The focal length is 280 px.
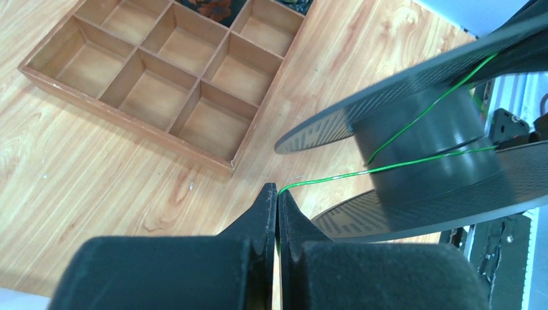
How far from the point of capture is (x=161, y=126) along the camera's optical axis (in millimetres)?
362

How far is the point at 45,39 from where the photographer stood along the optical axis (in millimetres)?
315

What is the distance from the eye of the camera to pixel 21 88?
34.0 cm

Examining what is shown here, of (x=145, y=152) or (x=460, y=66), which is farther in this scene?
(x=145, y=152)

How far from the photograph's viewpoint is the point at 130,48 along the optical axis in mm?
346

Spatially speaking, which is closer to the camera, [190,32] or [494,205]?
[494,205]

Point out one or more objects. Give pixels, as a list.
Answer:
- green cable (368, 172)

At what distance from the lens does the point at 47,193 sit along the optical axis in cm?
31.5

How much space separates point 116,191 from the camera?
1.091 feet

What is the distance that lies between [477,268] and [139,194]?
488 millimetres

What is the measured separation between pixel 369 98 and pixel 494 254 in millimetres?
450

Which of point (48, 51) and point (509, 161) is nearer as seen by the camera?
point (509, 161)

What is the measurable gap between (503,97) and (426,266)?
662mm

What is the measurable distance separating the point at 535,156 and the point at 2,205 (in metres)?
0.478

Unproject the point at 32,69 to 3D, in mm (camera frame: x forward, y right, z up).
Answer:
(312, -279, 100)

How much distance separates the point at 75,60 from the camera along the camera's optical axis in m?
0.361

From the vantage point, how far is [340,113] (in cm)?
13.7

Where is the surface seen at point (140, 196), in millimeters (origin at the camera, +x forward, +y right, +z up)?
(337, -168, -46)
